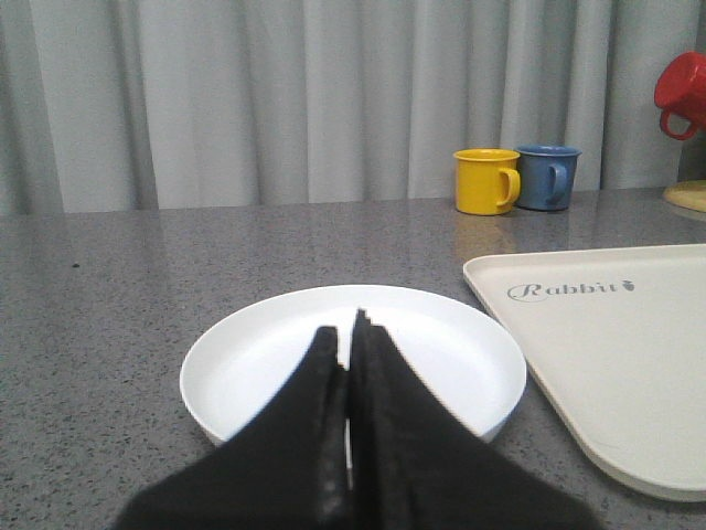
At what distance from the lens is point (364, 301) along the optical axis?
39.2 cm

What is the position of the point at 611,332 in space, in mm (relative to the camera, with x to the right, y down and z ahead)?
(166, 59, 351)

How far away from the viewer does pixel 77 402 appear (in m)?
0.301

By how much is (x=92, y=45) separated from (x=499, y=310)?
558 millimetres

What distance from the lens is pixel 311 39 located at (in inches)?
25.90

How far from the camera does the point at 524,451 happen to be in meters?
0.252

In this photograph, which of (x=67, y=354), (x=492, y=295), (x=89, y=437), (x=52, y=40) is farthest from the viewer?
(x=52, y=40)

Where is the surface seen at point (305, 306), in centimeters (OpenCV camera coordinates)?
(-3.5, 4.7, 38.4)

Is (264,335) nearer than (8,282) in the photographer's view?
Yes

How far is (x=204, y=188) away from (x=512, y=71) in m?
0.424

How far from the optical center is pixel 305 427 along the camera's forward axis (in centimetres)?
7.7

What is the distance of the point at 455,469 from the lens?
66mm

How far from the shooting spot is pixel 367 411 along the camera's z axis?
0.090 metres

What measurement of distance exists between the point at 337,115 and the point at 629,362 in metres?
0.478

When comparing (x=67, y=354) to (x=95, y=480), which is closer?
(x=95, y=480)

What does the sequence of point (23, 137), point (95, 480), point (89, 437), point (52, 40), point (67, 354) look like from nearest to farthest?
point (95, 480), point (89, 437), point (67, 354), point (52, 40), point (23, 137)

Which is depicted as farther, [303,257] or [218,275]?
[303,257]

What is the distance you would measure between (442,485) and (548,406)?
0.248 m

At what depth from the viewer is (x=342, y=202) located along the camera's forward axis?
0.736m

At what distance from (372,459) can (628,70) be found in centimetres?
76.8

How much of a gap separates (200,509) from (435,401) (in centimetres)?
4.2

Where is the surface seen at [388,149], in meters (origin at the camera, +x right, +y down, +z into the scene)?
(0.047, -0.121, 0.723)

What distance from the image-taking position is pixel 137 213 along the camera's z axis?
0.715 metres
